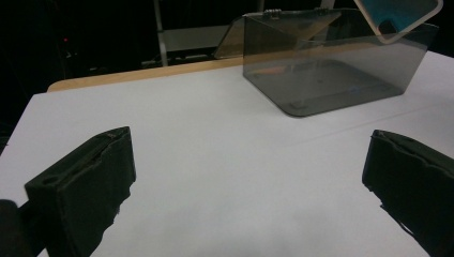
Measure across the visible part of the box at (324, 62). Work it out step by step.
Real size: about 25.7 cm
Opposite edges: (243, 65), (420, 59)
Size in the image = sqrt((420 - 243)^2 + (65 - 59)^2) = 177 px
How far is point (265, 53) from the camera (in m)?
0.325
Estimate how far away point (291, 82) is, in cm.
28.4
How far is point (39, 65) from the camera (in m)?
1.023
